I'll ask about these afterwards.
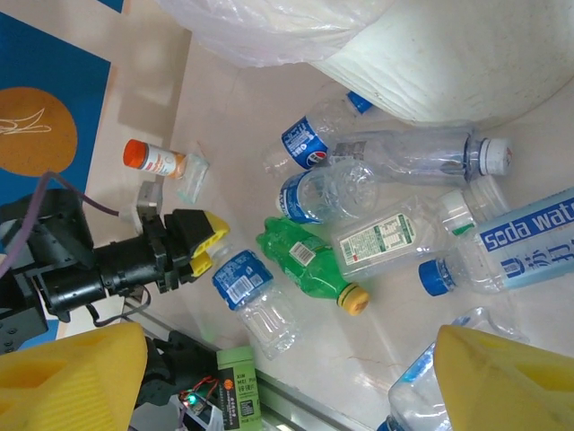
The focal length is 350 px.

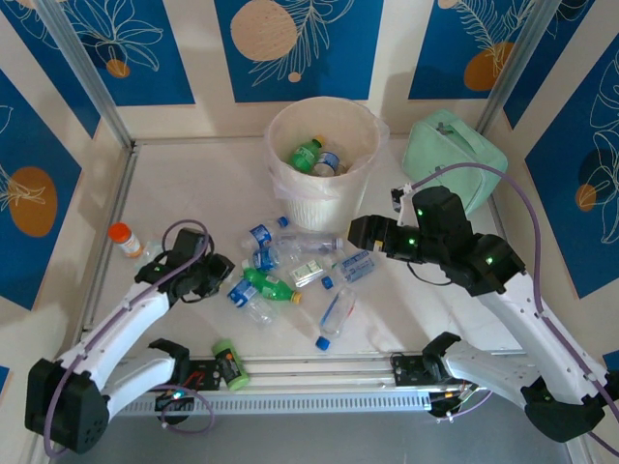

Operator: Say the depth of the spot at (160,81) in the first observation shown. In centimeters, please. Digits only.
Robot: 81.8
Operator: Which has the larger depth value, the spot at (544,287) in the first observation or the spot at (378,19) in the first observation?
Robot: spot at (544,287) in the first observation
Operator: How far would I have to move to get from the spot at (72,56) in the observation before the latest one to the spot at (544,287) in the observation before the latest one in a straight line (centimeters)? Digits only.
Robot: 83.1
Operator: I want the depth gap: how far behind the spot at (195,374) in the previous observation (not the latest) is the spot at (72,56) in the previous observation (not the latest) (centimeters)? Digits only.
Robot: 15.0
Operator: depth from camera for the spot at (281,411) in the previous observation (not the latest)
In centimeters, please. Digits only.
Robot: 45.6
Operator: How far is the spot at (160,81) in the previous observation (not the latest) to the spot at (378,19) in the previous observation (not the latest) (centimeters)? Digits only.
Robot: 76.4
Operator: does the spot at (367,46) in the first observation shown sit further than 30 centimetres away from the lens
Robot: no
